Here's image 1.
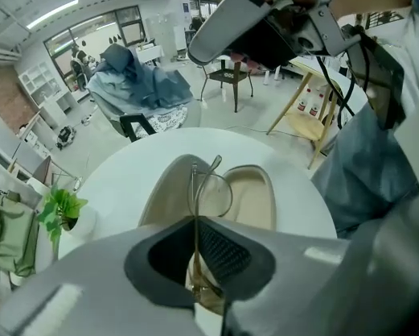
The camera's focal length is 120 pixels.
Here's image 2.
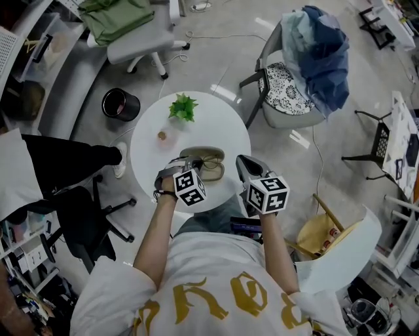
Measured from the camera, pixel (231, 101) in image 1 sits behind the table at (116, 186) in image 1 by 50.6 inches.
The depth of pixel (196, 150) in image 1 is 8.8 inches.
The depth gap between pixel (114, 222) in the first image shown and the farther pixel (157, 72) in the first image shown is 15.7 inches.
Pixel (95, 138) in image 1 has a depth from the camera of 48.4 inches.
